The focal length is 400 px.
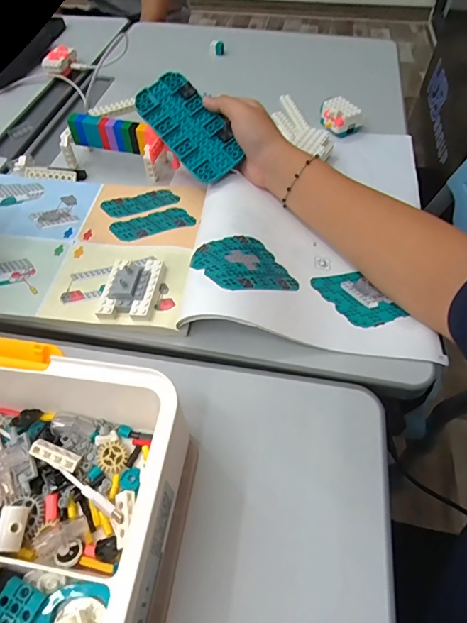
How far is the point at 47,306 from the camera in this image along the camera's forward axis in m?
0.36

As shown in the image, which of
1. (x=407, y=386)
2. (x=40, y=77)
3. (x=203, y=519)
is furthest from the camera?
(x=40, y=77)

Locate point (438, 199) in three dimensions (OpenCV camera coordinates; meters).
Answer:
(0.369, -0.203, 0.715)

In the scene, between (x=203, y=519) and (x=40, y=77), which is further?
(x=40, y=77)

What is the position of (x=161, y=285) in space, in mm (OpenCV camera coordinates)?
(-67, -24, 371)

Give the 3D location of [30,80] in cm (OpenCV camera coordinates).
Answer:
(-32.6, -37.0, 63.6)

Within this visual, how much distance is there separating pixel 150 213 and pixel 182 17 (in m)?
1.45

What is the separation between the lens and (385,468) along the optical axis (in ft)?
0.94

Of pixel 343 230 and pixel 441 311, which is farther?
pixel 343 230

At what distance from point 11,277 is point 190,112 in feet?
0.83

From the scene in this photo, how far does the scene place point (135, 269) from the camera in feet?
1.18

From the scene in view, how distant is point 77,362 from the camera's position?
0.25 meters

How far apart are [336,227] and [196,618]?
32.5cm

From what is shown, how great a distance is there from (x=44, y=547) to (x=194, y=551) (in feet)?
0.30

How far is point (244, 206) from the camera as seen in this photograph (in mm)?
409

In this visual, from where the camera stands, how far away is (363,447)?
11.64 inches

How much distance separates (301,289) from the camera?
14.64 inches

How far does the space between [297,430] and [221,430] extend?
0.192 feet

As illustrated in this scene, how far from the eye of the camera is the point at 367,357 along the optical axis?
34.1 cm

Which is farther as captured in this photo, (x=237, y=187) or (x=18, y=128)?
(x=18, y=128)

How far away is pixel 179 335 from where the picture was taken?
35.3cm

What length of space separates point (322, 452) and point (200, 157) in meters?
0.31

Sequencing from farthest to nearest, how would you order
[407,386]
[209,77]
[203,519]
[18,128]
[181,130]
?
1. [209,77]
2. [18,128]
3. [181,130]
4. [407,386]
5. [203,519]
